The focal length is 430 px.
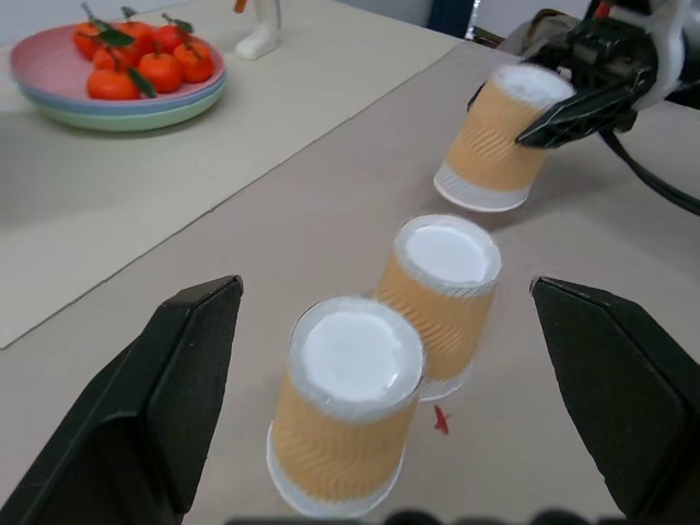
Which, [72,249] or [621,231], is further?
[621,231]

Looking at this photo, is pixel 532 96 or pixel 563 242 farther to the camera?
pixel 563 242

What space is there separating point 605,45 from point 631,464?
0.985 ft

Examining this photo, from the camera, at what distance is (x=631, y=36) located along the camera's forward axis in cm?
27.9

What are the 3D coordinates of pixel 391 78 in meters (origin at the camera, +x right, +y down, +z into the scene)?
(0.051, -0.243, 0.566)

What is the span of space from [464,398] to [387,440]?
9.1cm

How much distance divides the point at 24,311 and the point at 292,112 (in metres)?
0.314

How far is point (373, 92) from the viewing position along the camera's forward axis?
527 mm

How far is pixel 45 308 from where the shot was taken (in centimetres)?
25.4

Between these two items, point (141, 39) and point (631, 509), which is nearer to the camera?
point (631, 509)

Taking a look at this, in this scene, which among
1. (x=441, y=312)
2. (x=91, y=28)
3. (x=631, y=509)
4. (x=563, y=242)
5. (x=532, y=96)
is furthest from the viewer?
(x=91, y=28)

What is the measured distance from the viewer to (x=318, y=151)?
1.357 ft

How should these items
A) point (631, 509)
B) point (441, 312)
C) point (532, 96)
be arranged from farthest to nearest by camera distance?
1. point (532, 96)
2. point (441, 312)
3. point (631, 509)

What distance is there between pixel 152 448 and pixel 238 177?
1.086 feet

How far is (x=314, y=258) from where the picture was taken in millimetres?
308

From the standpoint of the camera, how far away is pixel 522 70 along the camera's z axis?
29.4 centimetres

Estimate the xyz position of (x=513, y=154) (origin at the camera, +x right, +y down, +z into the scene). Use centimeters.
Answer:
(10.9, -7.4, 29.4)

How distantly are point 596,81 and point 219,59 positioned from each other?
364 mm

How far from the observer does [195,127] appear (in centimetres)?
41.9

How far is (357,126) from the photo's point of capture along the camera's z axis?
45.9 centimetres

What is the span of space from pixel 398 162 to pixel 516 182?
13.0cm

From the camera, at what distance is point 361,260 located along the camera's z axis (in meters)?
0.310

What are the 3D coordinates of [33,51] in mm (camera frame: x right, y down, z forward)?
(-316, -211, 425)
